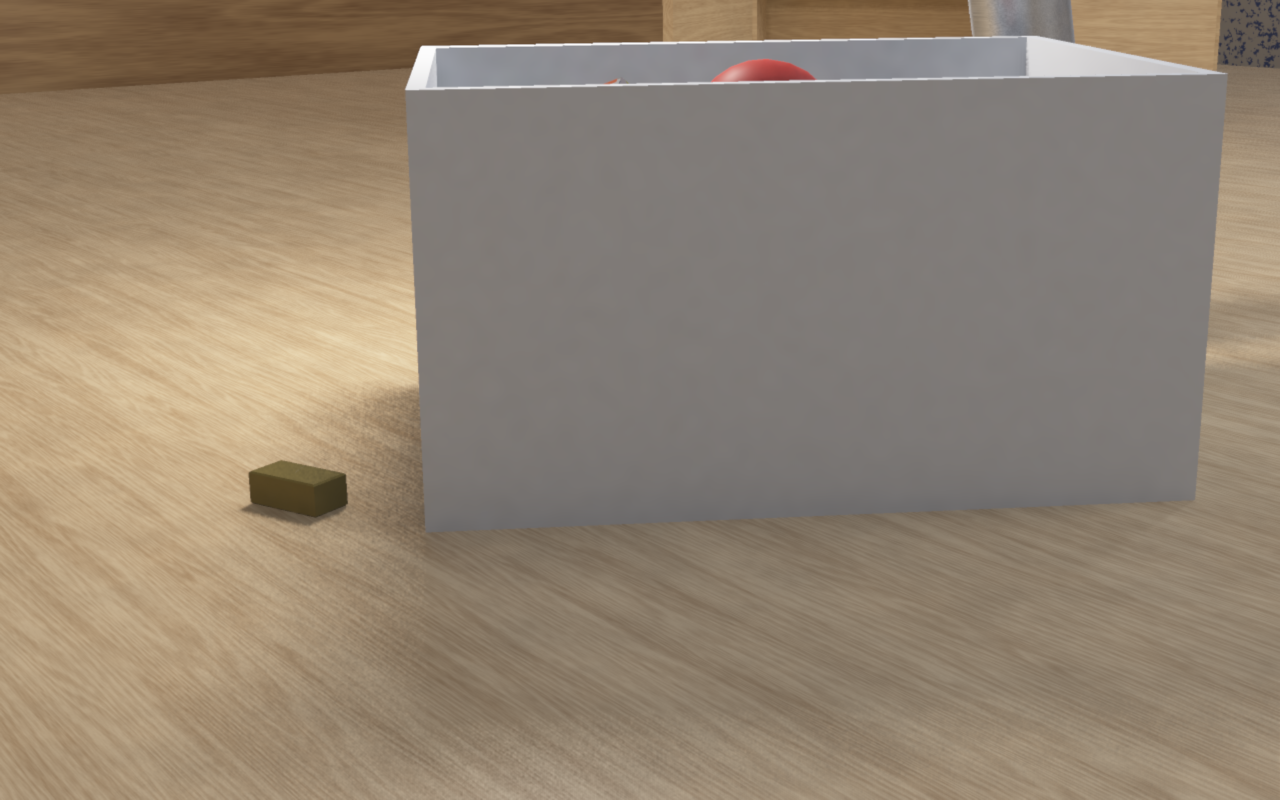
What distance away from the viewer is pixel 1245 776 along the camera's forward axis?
621mm

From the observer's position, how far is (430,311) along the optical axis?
850mm

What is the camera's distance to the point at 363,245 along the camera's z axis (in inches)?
65.66

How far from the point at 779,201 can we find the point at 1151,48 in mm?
1783

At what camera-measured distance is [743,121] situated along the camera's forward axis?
84.0 cm

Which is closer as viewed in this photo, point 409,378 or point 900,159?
point 900,159

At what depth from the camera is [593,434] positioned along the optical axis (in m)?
0.874

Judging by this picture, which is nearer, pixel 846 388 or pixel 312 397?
pixel 846 388

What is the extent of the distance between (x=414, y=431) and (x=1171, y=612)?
1.553 ft

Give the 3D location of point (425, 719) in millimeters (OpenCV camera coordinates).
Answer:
(-83, 123, 673)

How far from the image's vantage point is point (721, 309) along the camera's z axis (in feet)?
2.834

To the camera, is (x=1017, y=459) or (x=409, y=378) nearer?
(x=1017, y=459)

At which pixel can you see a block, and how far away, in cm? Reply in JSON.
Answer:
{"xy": [298, 488], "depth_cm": 90.4}

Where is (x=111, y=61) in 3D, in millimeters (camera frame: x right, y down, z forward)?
(-1009, -646, 3338)

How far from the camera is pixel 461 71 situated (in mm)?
1107

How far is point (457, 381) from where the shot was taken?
2.823ft

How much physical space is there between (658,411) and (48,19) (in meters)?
2.720

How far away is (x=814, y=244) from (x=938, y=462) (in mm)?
133
